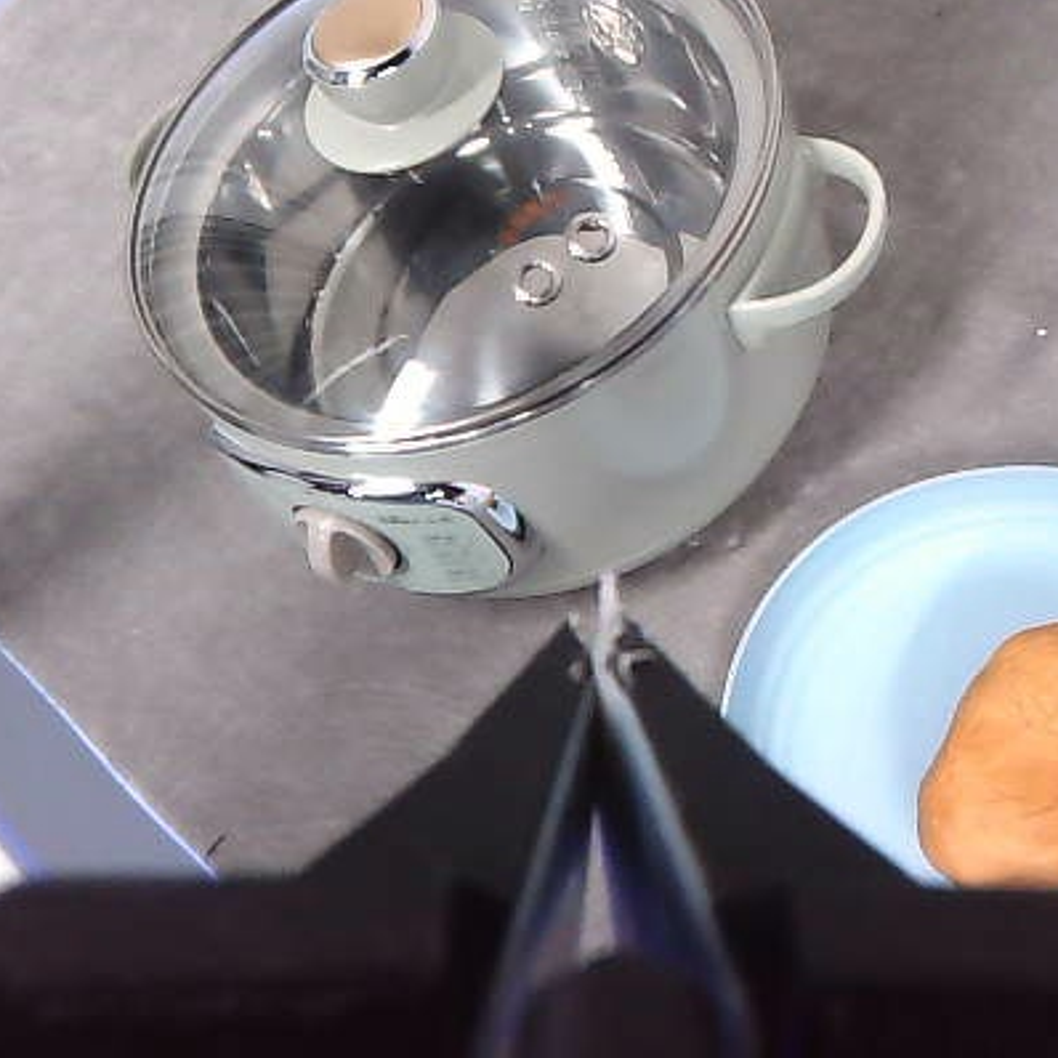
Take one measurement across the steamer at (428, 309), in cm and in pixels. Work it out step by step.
Physical span ≈ 22.6 cm
Endpoints: (228, 456), (776, 56)
Span in the image = √((776 − 228)² + (456 − 56)²) = 678 px
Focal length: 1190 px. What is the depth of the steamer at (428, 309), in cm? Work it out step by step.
Distance = focal length × physical span ÷ span in the image = 1190 × 22.6 ÷ 678 = 39.7 cm
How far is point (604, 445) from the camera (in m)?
0.38
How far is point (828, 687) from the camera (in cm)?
41.9
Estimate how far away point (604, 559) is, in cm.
42.8
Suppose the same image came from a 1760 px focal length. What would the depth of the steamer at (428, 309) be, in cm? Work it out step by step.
Distance = focal length × physical span ÷ span in the image = 1760 × 22.6 ÷ 678 = 58.7 cm
